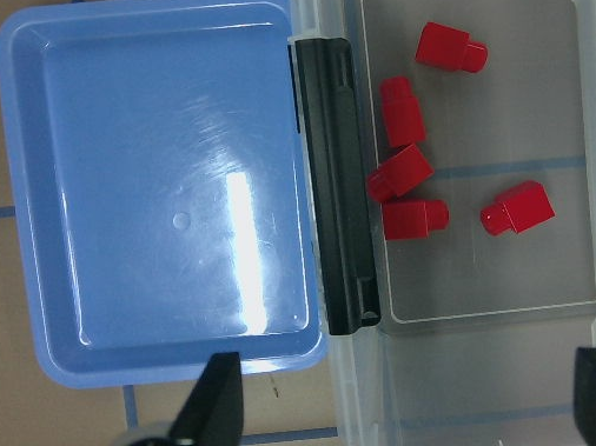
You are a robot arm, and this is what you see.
* **the red block at pixel (x=520, y=207) width, estimated (cm):** 4
* **est. length of the red block at pixel (x=520, y=207) (cm):** 6
* **measured depth of the red block at pixel (x=520, y=207) (cm):** 47
